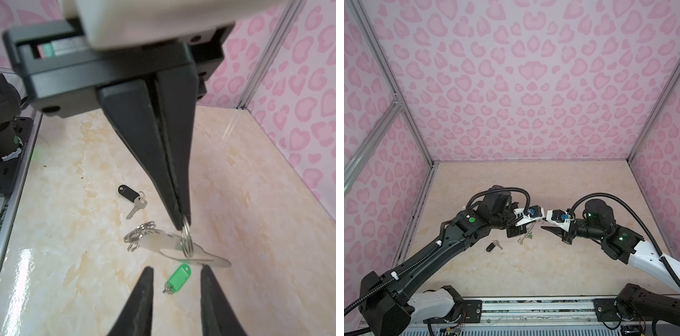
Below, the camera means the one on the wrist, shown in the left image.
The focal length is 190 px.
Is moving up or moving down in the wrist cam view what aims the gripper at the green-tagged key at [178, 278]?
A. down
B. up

A.

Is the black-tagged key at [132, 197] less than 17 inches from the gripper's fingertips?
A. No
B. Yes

B.

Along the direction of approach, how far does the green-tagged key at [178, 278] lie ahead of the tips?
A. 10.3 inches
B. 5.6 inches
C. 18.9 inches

B.

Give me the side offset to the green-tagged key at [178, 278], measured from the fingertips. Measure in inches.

0.2 inches to the right

